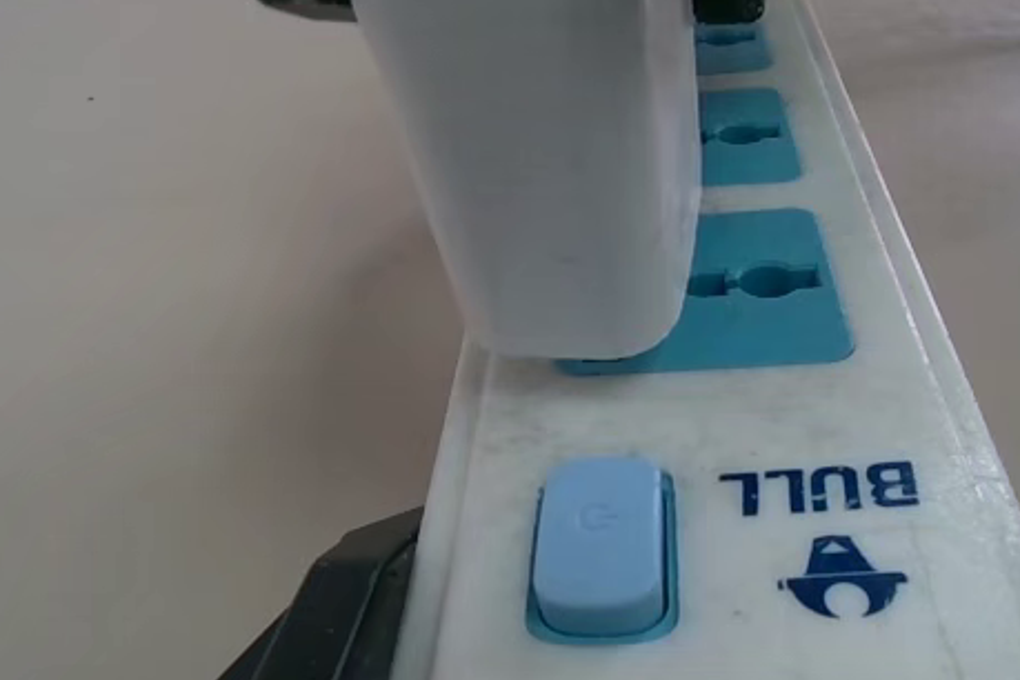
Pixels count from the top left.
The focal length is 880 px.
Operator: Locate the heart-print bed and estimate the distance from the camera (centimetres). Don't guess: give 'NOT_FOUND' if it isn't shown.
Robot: NOT_FOUND
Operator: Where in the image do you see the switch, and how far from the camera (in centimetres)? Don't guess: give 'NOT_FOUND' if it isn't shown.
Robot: (598,545), 7.2 cm
